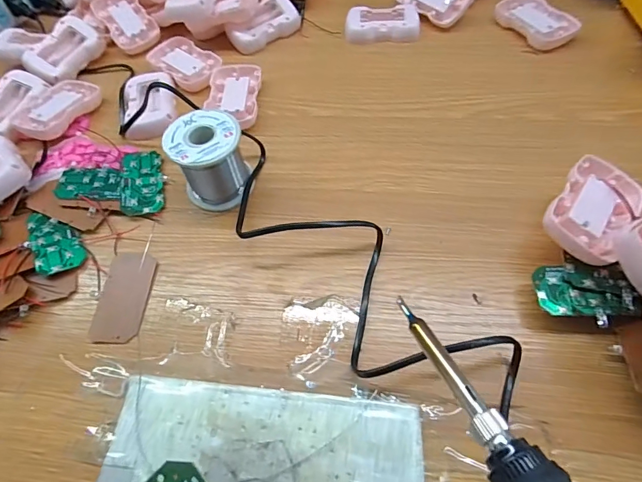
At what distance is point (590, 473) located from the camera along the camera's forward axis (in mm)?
246

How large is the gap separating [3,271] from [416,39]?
18.50 inches

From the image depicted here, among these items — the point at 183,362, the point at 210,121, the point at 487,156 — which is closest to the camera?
the point at 183,362

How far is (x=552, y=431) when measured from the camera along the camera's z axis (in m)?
0.26

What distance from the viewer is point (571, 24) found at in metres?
0.44

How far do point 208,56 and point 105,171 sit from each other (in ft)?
0.60

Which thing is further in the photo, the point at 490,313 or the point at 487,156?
the point at 487,156

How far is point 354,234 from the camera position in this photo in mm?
330

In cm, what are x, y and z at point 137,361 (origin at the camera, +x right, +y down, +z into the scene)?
(-13.4, 8.8, 29.1)

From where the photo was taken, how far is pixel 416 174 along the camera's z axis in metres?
0.36

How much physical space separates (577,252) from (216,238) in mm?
279

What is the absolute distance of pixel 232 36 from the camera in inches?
18.54

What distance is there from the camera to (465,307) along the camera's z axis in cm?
30.1

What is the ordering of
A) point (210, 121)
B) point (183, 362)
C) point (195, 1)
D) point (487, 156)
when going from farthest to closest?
point (195, 1), point (487, 156), point (210, 121), point (183, 362)

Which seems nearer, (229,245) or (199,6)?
(229,245)

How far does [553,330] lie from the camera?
29.0 centimetres

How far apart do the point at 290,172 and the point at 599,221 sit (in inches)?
9.87

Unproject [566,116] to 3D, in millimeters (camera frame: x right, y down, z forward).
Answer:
(238, -121, 388)

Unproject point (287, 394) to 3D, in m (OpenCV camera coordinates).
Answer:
(-0.023, 0.103, 0.271)

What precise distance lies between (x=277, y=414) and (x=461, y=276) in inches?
6.70

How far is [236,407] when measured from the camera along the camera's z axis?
269 millimetres

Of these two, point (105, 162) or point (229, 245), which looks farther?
point (105, 162)

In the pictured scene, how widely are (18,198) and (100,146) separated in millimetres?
87
